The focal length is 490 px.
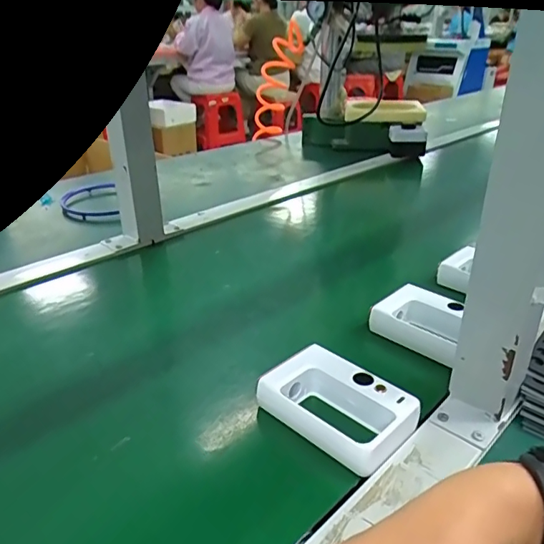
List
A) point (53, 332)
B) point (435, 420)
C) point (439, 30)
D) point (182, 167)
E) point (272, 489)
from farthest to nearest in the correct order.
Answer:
point (439, 30), point (182, 167), point (53, 332), point (272, 489), point (435, 420)

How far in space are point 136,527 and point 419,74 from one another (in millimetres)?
2319

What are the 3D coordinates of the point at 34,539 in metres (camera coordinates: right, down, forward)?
(-0.196, 0.221, 0.408)

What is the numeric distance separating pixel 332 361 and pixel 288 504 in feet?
0.50

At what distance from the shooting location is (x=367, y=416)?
1.107 feet

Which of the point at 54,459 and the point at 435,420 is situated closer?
the point at 435,420

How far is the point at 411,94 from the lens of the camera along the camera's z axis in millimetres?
2416

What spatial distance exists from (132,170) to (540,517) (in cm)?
47.3

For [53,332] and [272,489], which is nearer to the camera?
[272,489]

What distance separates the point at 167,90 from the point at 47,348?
6.261ft

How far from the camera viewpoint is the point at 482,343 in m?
0.32

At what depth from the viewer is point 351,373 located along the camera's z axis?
0.35 metres

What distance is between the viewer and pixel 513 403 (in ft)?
1.12

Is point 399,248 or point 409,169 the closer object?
point 409,169

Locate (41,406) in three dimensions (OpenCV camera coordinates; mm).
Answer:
(-240, 141, 515)

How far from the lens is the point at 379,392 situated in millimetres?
334

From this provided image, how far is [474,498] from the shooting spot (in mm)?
200

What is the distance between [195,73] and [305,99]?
52.32 inches

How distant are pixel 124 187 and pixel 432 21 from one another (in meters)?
1.81

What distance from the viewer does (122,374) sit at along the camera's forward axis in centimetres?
56.5

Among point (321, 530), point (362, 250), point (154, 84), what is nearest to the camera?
point (321, 530)

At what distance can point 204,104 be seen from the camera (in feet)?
7.13

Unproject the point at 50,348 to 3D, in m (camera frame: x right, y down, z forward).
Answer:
(-0.242, 0.084, 0.540)
